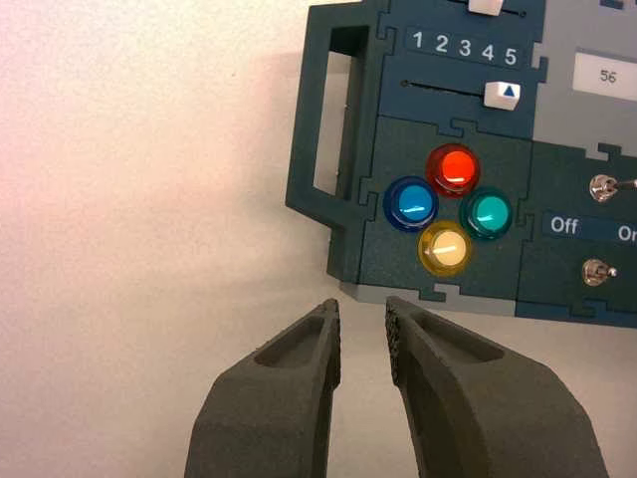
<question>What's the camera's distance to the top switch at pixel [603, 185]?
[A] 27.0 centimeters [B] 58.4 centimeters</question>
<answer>A</answer>
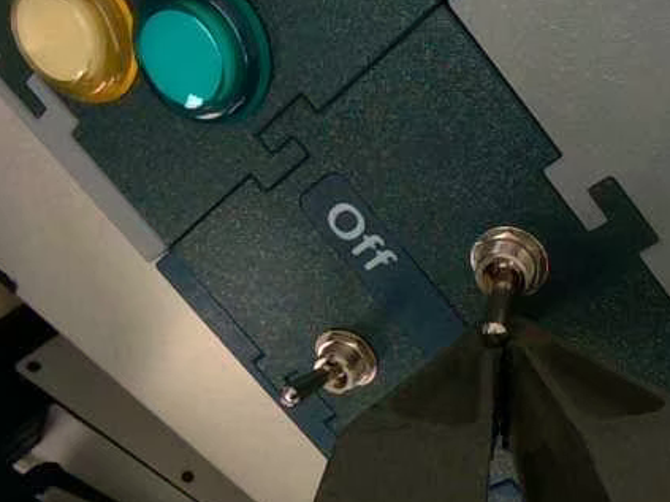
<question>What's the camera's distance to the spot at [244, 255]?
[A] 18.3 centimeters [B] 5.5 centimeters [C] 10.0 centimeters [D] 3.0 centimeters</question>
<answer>A</answer>
